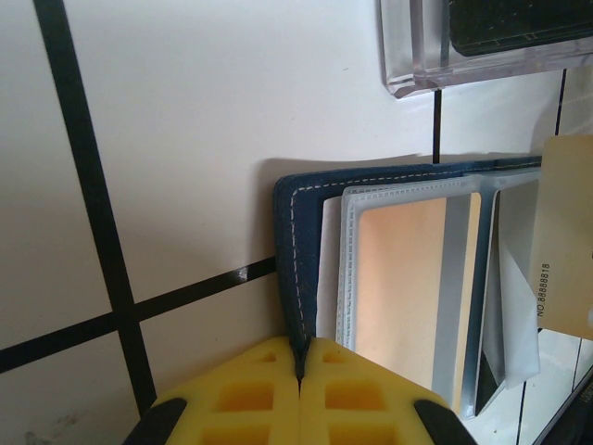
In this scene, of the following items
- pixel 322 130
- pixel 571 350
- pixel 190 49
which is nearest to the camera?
pixel 190 49

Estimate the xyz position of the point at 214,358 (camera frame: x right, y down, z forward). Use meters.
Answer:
(-0.018, 0.030, 0.083)

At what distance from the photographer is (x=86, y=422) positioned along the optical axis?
0.07m

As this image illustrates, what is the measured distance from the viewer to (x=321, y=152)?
0.295 feet

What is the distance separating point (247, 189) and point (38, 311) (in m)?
0.04

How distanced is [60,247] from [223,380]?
0.04 m

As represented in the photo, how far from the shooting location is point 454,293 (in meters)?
0.12

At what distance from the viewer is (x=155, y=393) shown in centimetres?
7.6

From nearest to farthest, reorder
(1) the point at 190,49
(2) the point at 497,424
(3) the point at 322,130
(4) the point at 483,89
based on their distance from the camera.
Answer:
(1) the point at 190,49, (3) the point at 322,130, (4) the point at 483,89, (2) the point at 497,424

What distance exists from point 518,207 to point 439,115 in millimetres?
55

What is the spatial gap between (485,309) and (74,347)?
135 mm

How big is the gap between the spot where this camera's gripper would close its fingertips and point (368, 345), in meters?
0.02

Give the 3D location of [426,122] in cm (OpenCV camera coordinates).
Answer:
(4.1, -3.1, 11.3)

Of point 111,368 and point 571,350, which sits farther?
point 571,350

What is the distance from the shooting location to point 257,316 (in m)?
0.09

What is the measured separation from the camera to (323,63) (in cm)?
8.5

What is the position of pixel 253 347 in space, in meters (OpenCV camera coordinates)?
(-0.010, 0.029, 0.086)

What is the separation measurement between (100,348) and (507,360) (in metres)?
0.15

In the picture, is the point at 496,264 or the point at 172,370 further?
the point at 496,264

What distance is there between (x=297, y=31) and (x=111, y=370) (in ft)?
0.26

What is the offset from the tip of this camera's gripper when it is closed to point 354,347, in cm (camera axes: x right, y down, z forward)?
(1.5, -0.1, 0.5)

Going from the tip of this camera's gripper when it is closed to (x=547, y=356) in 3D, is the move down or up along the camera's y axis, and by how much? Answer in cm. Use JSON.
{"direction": "down", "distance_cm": 5.1}

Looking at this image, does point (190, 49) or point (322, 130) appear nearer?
point (190, 49)

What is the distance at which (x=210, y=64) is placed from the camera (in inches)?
2.75

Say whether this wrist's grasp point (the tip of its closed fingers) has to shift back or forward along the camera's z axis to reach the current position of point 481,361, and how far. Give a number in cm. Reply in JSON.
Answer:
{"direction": "forward", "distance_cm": 5.1}

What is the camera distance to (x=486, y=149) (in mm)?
138

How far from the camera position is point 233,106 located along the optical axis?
7.4cm
